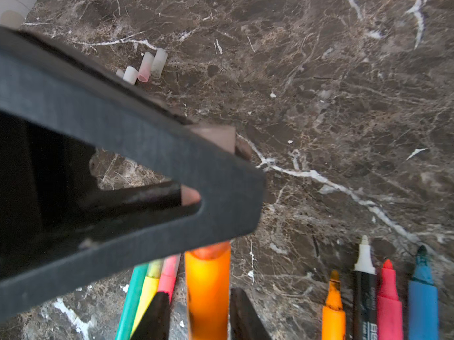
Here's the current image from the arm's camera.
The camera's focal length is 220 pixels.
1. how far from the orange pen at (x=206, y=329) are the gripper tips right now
Roughly 16 millimeters.
